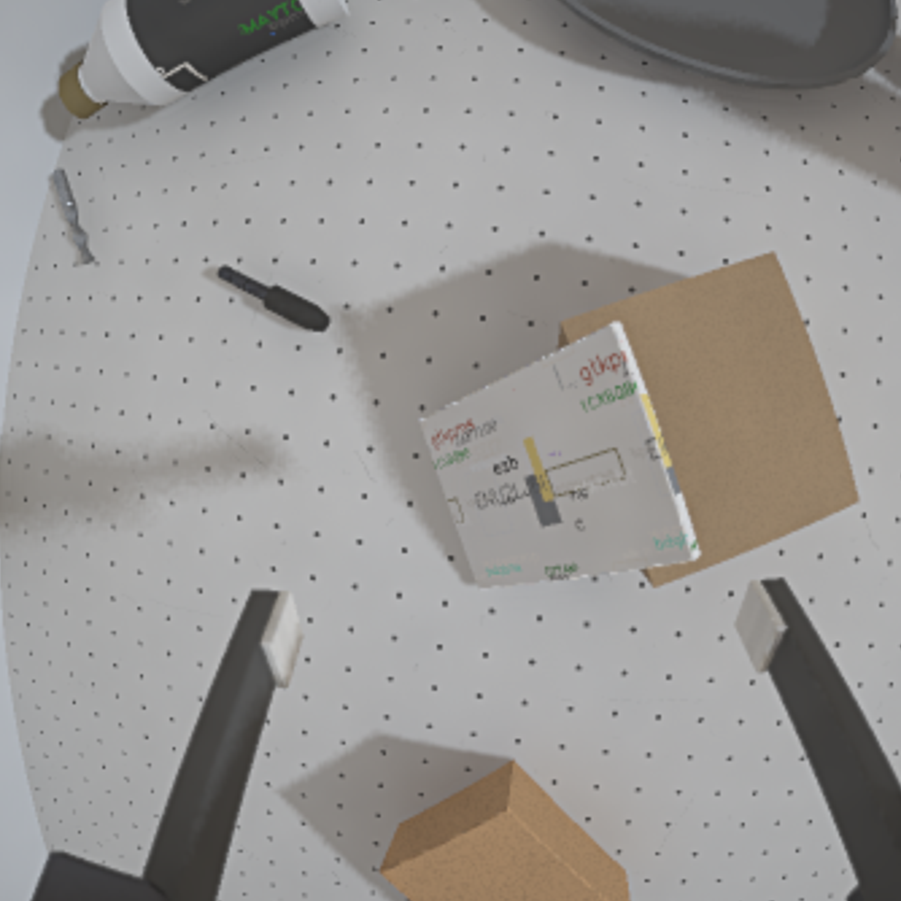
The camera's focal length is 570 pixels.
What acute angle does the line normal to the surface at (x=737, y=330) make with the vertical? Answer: 0 degrees
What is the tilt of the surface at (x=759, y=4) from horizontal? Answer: 0 degrees
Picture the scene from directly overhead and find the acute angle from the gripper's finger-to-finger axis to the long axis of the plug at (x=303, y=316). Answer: 29 degrees
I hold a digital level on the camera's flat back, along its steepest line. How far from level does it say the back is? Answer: 10 degrees
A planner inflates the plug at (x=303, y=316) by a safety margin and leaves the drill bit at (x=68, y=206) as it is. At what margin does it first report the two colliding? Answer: 87 millimetres
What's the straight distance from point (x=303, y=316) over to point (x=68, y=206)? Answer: 173 millimetres
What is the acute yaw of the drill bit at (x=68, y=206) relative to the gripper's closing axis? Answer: 56 degrees
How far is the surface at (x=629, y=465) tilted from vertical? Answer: 50 degrees
